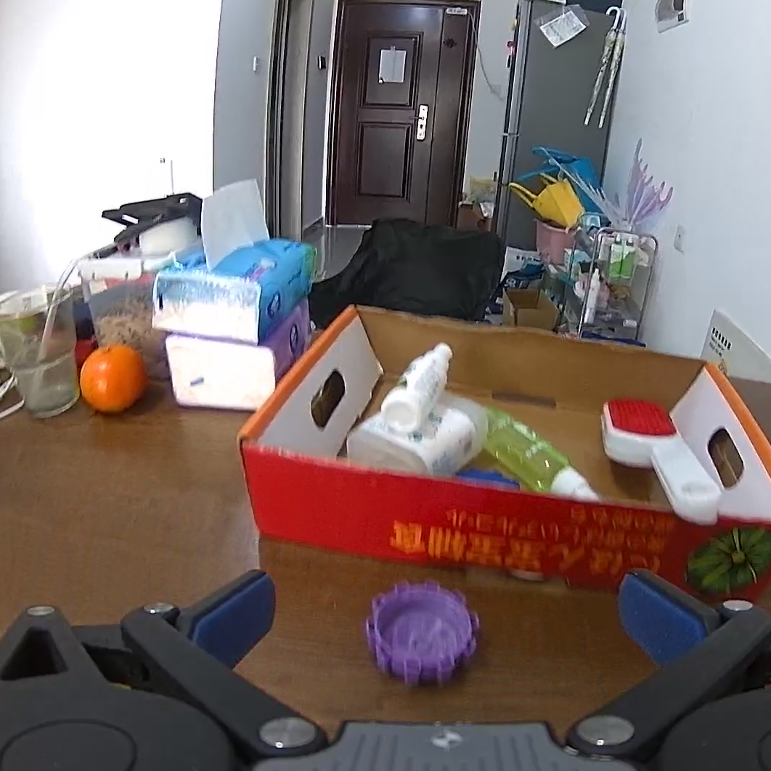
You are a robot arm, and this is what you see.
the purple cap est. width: 0.055m.
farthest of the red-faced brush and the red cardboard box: The red-faced brush.
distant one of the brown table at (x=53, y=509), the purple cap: The brown table.
